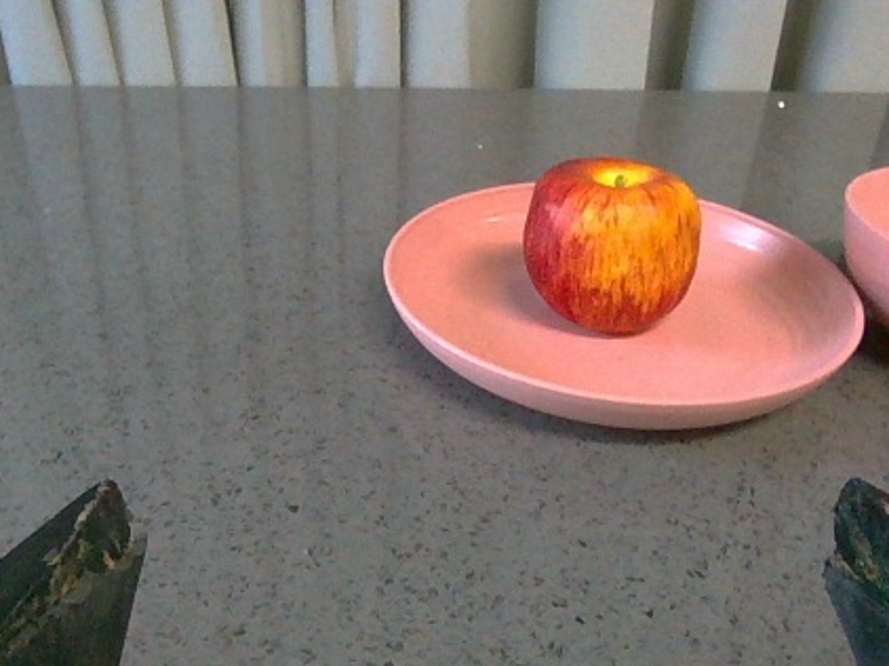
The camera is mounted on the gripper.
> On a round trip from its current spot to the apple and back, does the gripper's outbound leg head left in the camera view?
no
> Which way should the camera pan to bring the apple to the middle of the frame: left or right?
right
